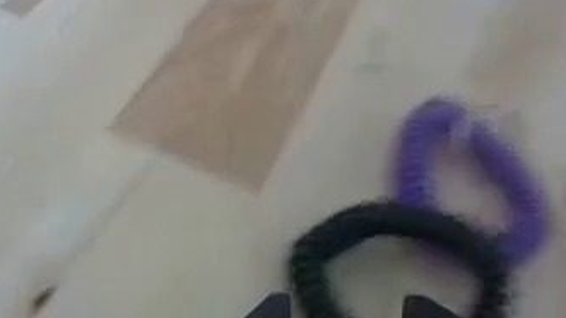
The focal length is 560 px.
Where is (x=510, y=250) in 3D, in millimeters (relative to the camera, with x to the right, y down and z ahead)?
(62, 25, 148)

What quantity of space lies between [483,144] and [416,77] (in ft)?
0.115

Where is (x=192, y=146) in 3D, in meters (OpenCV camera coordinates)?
(-0.026, -0.003, 0.159)

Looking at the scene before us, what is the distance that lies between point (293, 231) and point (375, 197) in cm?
2.8

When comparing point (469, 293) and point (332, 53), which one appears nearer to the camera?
point (469, 293)

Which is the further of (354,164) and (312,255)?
(354,164)

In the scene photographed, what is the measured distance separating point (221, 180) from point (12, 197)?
53 mm

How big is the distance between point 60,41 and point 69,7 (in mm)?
16

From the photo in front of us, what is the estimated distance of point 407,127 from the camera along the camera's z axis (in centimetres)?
17.2

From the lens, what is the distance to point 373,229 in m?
0.143

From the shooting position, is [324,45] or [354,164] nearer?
[354,164]

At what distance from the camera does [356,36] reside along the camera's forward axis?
200mm

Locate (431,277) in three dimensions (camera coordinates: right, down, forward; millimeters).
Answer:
(40, 32, 146)

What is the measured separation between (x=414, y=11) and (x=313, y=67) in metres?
0.054

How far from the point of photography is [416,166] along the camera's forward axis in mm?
161

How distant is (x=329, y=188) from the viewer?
0.158 m

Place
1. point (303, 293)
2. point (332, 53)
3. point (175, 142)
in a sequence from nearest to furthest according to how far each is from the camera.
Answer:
point (303, 293)
point (175, 142)
point (332, 53)

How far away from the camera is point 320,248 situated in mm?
138

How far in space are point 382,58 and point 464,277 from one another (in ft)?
0.273

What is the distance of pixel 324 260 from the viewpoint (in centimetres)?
13.8

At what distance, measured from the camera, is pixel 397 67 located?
0.637ft

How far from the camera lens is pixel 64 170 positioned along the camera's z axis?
148 millimetres

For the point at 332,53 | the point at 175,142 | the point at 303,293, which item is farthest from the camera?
the point at 332,53
